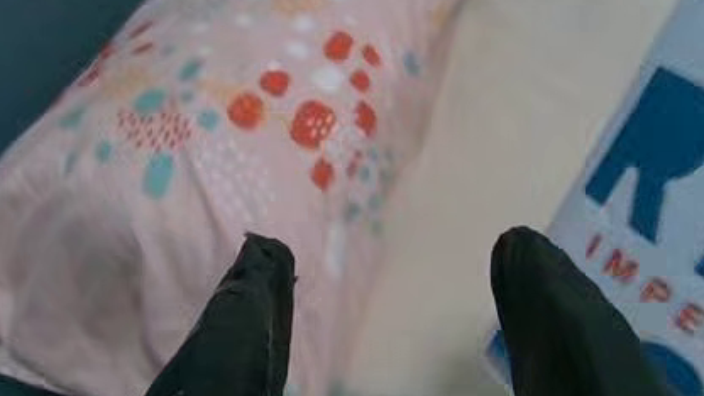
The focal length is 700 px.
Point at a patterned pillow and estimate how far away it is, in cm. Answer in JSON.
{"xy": [259, 100], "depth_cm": 55.0}
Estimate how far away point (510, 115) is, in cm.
66.5
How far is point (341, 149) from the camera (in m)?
0.549
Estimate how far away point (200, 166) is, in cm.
51.2
